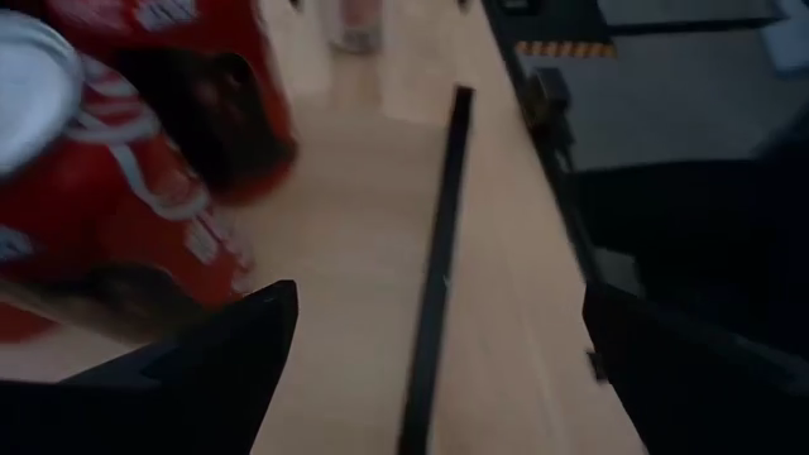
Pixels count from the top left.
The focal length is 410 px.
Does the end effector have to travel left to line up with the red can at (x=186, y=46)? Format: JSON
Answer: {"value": true}
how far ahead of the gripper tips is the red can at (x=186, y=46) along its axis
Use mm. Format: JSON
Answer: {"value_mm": 65}
